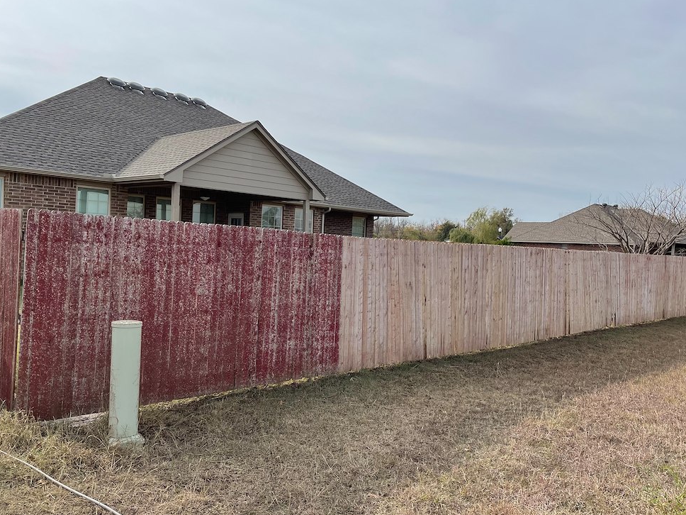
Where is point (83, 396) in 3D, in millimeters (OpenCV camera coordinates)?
(-2197, 1182, 4587)

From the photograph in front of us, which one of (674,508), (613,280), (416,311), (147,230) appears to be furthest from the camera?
(613,280)

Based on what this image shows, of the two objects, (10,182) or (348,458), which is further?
(10,182)

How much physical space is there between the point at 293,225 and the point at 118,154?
19.2 feet

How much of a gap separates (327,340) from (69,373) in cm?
290

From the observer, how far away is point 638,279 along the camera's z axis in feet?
44.9

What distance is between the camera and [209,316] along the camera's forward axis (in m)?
5.35

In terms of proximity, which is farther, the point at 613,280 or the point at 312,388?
the point at 613,280

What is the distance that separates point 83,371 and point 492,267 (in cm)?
629

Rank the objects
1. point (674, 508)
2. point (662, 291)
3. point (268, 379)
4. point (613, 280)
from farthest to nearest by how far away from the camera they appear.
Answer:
point (662, 291) → point (613, 280) → point (268, 379) → point (674, 508)

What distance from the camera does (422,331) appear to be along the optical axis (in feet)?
25.1

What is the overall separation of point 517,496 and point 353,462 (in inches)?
46.7

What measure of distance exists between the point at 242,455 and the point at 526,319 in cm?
690

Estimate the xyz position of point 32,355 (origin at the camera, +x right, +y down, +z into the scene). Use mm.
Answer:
(-2457, 773, 4296)

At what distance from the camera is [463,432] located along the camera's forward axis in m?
4.75

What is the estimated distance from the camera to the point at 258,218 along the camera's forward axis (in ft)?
55.3

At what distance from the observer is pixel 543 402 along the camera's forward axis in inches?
230

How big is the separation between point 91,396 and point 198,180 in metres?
9.09

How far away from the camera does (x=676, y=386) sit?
266 inches

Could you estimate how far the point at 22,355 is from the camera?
4251 millimetres

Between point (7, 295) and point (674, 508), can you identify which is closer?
point (674, 508)

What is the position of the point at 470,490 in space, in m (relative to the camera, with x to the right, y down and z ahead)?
(0.85, 1.55, 3.54)

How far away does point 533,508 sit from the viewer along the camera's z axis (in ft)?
10.8
